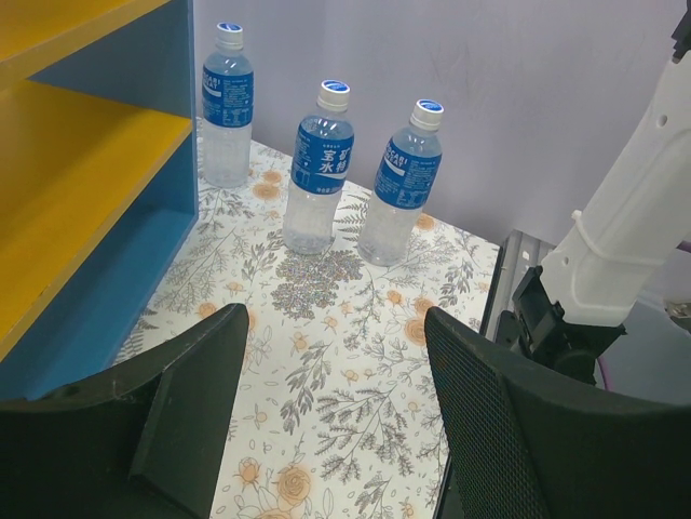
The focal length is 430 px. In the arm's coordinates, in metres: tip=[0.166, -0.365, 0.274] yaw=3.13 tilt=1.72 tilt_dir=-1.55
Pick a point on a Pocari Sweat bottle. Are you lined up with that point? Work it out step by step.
Pocari Sweat bottle: pixel (411, 159)
Spot straight below the gripper: below the picture
Offset right in the picture ≈ 0.101 m
Offset up in the picture ≈ 0.313 m
Picture right, in the arm's axes = (cos(yaw), sin(yaw)) = (cos(3.13), sin(3.13)) = (-1.000, 0.012)
Picture up, in the arm's axes = (-sin(yaw), cos(yaw)) = (-0.012, -1.000)
Move = offset right × picture right + offset up × picture up = 0.101 × (-1.000, 0.012) + 0.313 × (-0.012, -1.000) = (-0.105, -0.312) m
Target = tip + move = (0.166, -0.365) + (-0.105, -0.312) = (0.061, -0.677) m
Distance to move = √((-0.105)² + (-0.312)²) = 0.329 m
Lined up (within 0.02 m)? 0.329 ≥ 0.02, so no
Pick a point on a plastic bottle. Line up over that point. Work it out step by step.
Plastic bottle: pixel (229, 76)
Spot straight below the gripper: below the picture
Offset right in the picture ≈ -0.114 m
Offset up in the picture ≈ 0.424 m
Picture right, in the arm's axes = (cos(yaw), sin(yaw)) = (cos(3.13), sin(3.13)) = (-1.000, 0.012)
Picture up, in the arm's axes = (-sin(yaw), cos(yaw)) = (-0.012, -1.000)
Move = offset right × picture right + offset up × picture up = -0.114 × (-1.000, 0.012) + 0.424 × (-0.012, -1.000) = (0.109, -0.425) m
Target = tip + move = (0.166, -0.365) + (0.109, -0.425) = (0.275, -0.790) m
Distance to move = √(0.109² + (-0.425)²) = 0.439 m
Lined up to begin with (within 0.02 m)? 0.439 ≥ 0.02, so no
